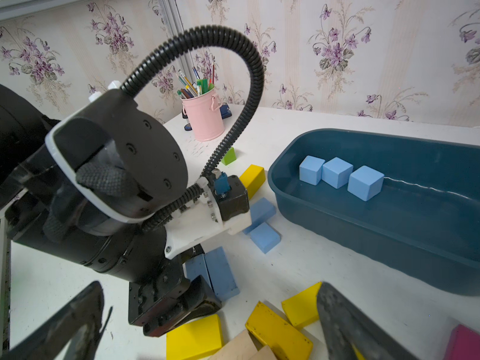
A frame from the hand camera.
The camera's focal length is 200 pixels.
Query: Please state the horizontal and vertical adjustment that aligns the gripper's axis with the block at x=290, y=345.
Result: 74 mm to the right / 129 mm down
Query: What's the along-axis gap between the gripper tips and the small blue cube at x=366, y=179?
Result: 196 mm
Query: gripper has to go right for the small blue cube at x=366, y=179? (Y/N)
Result: Y
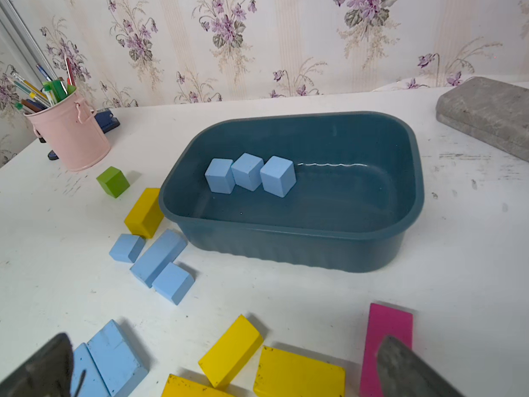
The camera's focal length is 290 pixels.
Query: What's the along-axis gap between the gripper tips and the pink block at x=391, y=321?
Result: 88 mm
Query: gripper has to go right for the pink block at x=391, y=321? (Y/N)
Result: Y
